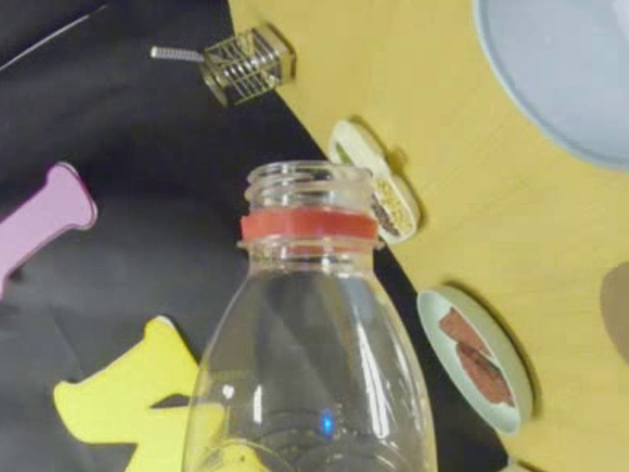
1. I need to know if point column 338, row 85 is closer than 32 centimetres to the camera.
No.
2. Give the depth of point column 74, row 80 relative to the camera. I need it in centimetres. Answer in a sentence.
Point column 74, row 80 sits 97.2 centimetres from the camera.
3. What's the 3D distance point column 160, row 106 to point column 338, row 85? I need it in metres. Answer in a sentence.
Measured in 3D, the distance from point column 160, row 106 to point column 338, row 85 is 0.501 metres.
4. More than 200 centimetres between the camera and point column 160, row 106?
No.
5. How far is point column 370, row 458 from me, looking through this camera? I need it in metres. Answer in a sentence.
The range from the camera to point column 370, row 458 is 0.093 metres.
